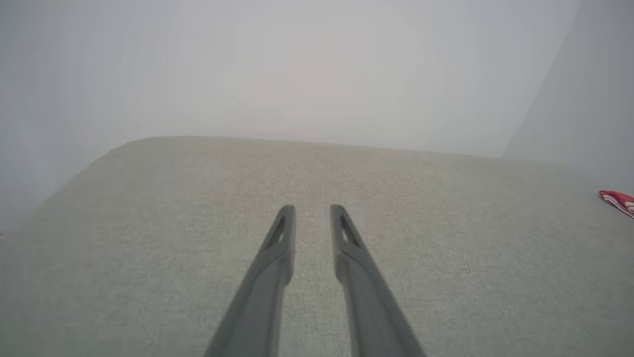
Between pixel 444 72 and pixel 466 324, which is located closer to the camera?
pixel 466 324

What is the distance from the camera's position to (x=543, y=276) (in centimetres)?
24.5

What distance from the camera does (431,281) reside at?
22.9 centimetres

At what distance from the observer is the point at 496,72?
62.1cm

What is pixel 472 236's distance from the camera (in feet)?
0.915

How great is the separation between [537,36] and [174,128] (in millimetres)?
946

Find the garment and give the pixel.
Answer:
[619, 201]

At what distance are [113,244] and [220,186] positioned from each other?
0.124 metres

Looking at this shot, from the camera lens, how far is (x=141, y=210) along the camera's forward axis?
0.272m

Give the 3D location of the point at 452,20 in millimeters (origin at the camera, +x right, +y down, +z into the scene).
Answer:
(314, -348, 546)

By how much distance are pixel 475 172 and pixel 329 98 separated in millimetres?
368

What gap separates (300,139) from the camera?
0.674 m

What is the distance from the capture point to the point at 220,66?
0.561m

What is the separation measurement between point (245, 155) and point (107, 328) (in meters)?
0.268

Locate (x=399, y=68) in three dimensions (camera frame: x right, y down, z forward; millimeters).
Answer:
(206, -254, 598)

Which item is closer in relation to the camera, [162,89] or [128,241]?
[128,241]

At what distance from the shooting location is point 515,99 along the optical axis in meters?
0.668

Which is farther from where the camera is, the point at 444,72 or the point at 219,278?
the point at 444,72
